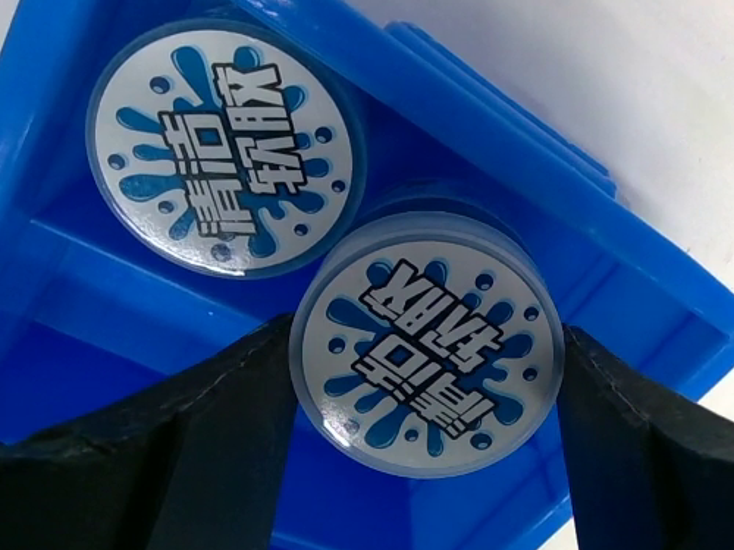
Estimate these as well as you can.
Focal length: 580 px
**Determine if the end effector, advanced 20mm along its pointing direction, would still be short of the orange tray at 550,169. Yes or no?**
I don't see an orange tray.

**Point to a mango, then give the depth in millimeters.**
I can't tell, because I don't see any mango.

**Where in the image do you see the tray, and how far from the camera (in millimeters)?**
658,310, 195mm

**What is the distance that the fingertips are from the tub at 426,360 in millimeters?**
Approximately 20mm.

